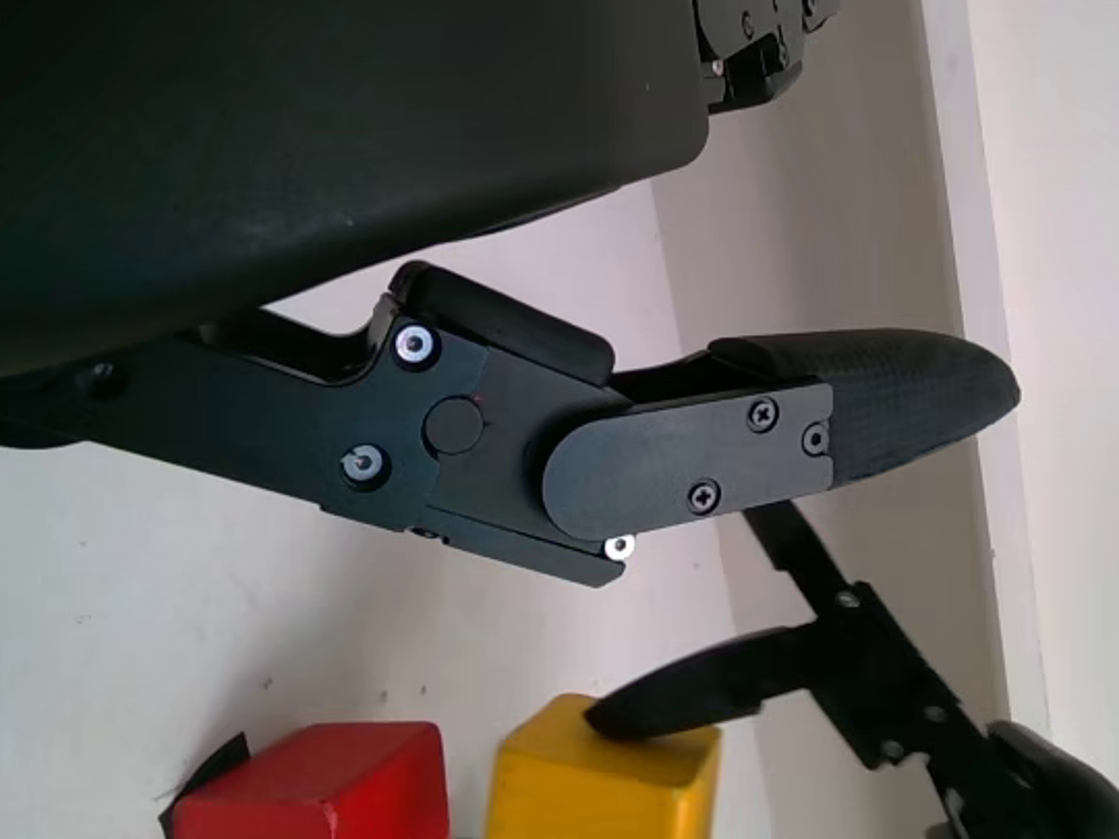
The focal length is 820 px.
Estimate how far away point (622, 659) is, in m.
0.409
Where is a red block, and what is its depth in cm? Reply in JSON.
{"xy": [318, 788], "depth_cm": 17.6}
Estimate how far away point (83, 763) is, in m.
0.165
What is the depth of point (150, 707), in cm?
17.9
